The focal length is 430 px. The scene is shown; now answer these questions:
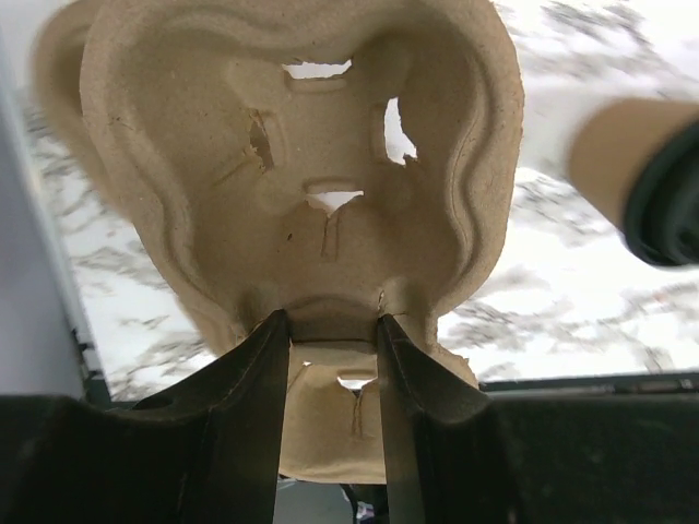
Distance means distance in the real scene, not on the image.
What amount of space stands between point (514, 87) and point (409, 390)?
7.0 cm

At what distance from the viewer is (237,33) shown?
0.316ft

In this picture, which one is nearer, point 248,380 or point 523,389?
point 248,380

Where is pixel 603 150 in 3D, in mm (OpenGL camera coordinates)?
(144, 67, -244)

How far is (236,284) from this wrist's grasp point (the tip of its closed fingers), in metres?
0.036

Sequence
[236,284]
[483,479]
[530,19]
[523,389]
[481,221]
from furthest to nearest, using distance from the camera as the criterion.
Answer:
1. [523,389]
2. [530,19]
3. [236,284]
4. [481,221]
5. [483,479]

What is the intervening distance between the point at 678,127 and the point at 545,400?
225 millimetres

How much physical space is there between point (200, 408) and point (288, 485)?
405mm

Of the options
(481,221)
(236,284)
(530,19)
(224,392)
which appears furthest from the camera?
(530,19)

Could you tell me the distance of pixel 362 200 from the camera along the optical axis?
0.512 feet

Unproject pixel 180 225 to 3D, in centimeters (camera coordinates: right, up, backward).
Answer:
(-5.0, 1.2, -12.5)

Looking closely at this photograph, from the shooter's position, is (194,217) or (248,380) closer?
(248,380)

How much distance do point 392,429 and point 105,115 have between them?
10.0cm

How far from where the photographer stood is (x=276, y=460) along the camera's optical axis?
0.118 metres

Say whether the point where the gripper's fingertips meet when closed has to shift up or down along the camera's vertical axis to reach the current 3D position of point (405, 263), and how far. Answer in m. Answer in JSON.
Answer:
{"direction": "up", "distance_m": 0.020}

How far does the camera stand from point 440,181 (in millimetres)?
114

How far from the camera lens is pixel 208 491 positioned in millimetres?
65

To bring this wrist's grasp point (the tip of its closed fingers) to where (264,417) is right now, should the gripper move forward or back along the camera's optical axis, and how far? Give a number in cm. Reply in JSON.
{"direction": "back", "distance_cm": 4.8}

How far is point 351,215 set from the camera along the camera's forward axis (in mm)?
153

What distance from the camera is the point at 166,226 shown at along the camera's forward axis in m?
0.123

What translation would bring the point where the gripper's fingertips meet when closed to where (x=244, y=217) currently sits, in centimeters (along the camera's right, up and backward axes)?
(-3.2, 3.6, -0.1)

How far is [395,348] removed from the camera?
10.6 centimetres

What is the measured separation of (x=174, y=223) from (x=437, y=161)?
0.251ft

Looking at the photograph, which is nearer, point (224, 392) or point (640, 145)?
point (224, 392)

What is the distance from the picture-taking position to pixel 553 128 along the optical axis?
281 mm

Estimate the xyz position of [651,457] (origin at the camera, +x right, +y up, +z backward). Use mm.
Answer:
(22, -14, -31)

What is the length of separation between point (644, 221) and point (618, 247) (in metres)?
0.144
